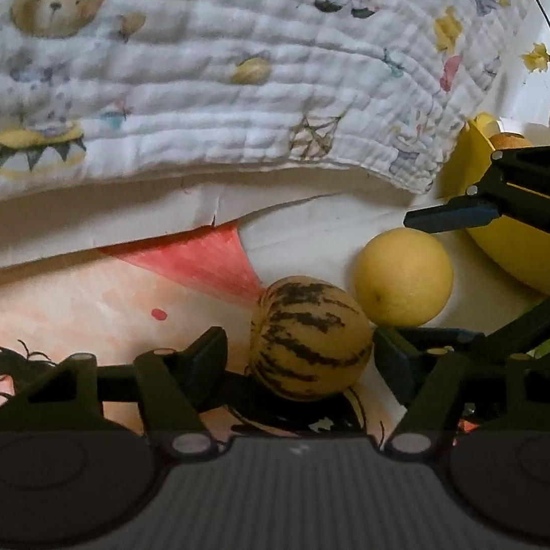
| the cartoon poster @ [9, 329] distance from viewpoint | 13 cm |
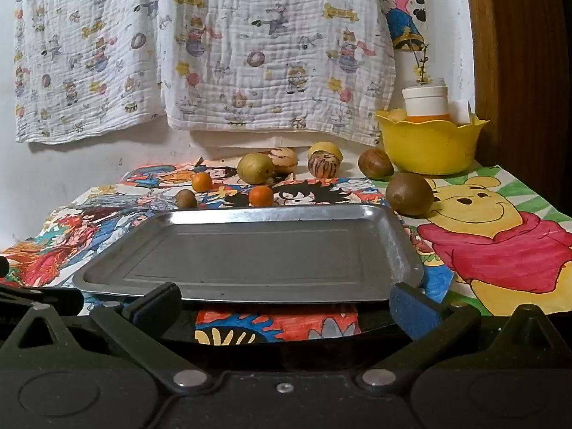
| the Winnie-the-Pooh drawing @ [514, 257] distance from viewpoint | 26 cm |
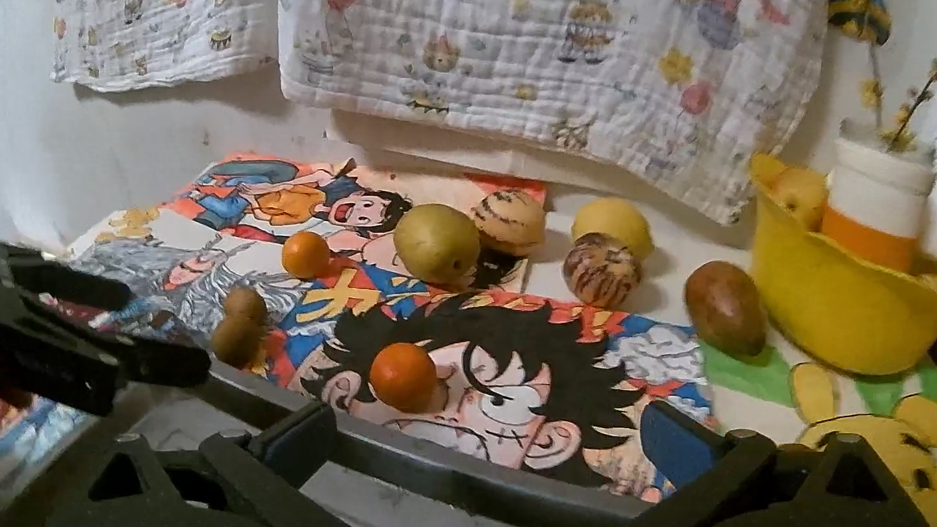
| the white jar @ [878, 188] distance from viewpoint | 23 cm |
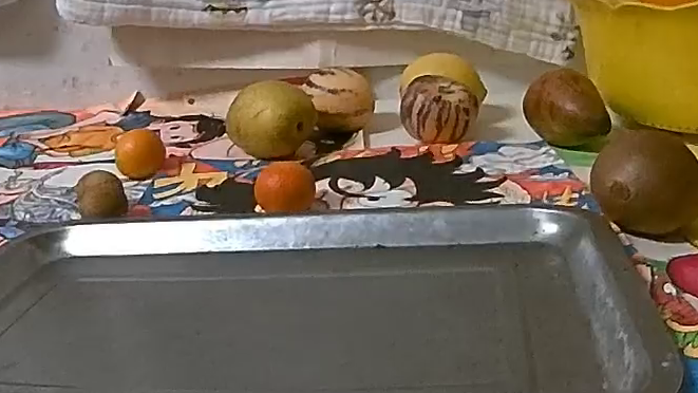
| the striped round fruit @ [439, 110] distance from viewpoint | 53 cm |
